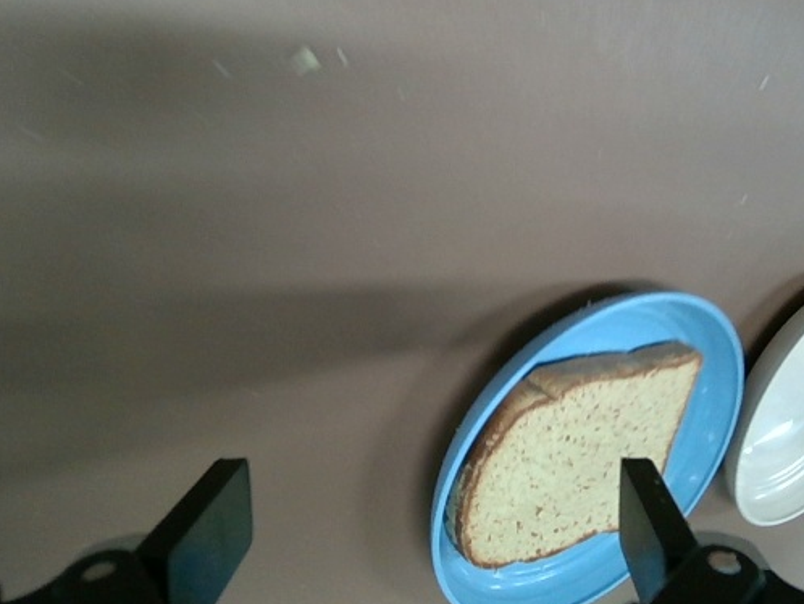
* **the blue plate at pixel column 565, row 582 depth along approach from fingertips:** 7.3 inches
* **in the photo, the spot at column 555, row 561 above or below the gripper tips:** below
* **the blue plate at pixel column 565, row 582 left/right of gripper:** right
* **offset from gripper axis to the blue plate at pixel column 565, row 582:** right 2.4 inches, down 6.2 inches
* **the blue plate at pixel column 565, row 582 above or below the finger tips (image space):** below
